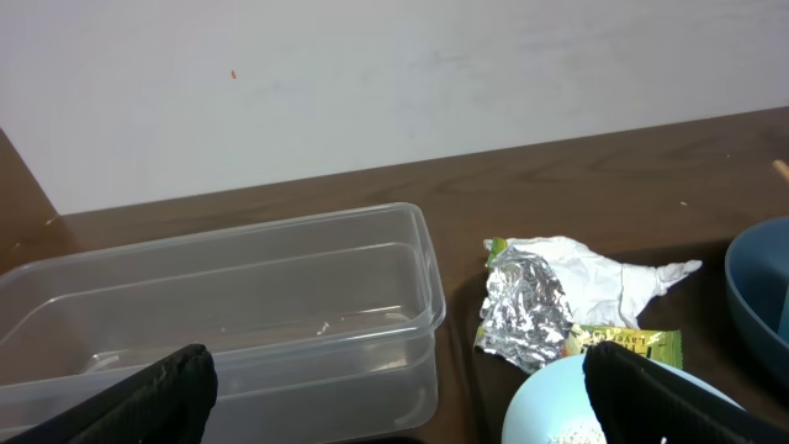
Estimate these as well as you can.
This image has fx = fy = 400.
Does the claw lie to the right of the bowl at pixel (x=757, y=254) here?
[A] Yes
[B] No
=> [B]
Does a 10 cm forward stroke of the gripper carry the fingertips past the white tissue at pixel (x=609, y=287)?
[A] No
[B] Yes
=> [A]
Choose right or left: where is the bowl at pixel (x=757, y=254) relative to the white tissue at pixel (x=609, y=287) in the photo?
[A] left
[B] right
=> [B]
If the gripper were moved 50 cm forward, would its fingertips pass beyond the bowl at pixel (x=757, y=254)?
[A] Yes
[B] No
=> [A]
